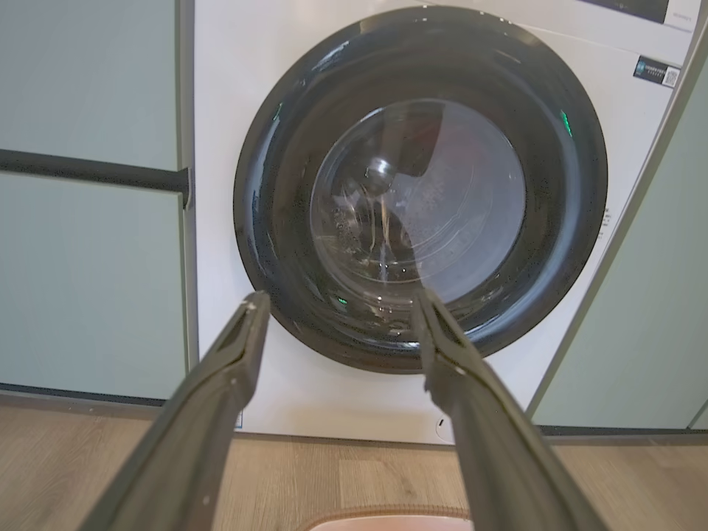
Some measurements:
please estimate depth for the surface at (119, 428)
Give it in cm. 67 cm.
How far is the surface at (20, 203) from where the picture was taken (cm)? 46 cm.
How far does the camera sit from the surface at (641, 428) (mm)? 781 mm.
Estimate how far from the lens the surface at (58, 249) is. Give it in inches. 20 in.
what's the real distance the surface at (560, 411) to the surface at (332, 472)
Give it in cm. 47 cm.
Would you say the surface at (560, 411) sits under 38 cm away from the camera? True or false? False.
